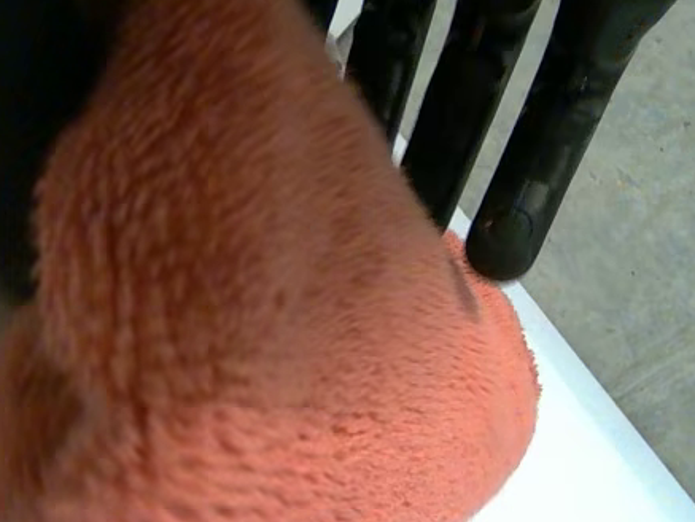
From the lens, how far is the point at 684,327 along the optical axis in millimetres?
574

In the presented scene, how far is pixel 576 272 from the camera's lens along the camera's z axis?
2.085ft

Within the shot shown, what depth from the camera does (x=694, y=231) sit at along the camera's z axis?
23.07 inches

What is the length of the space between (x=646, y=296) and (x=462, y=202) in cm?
21.5

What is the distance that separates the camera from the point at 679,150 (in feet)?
1.989

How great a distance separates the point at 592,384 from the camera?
0.564 m

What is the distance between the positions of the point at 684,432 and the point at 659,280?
0.135 metres

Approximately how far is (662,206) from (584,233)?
0.072 m

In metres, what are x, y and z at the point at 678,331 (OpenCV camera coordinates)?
(0.294, 0.064, 0.576)

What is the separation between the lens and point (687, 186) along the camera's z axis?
1.956 ft

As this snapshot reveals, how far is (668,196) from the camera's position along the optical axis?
1.981 ft

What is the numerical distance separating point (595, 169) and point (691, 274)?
137mm

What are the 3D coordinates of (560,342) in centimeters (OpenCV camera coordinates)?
(19.8, 7.7, 59.7)

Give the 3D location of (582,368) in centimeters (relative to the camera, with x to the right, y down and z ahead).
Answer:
(21.5, 9.9, 58.7)

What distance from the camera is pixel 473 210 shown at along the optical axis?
708 millimetres

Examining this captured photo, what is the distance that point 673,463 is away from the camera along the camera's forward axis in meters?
0.555
